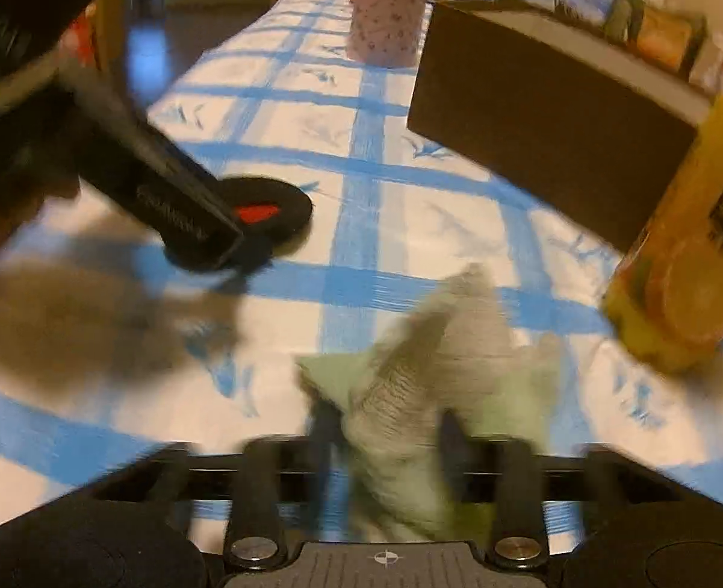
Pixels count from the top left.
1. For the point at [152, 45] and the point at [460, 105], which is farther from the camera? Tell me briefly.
The point at [152, 45] is the more distant one.
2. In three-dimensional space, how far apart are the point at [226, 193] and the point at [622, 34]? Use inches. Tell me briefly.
It comes to 34.8 in.
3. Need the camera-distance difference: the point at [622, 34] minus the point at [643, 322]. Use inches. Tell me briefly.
Roughly 18.2 in farther from the camera.
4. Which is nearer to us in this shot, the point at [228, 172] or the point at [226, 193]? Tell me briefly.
The point at [226, 193], by the look of it.
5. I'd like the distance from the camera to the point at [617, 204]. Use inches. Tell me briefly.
I'd say 11.1 in.
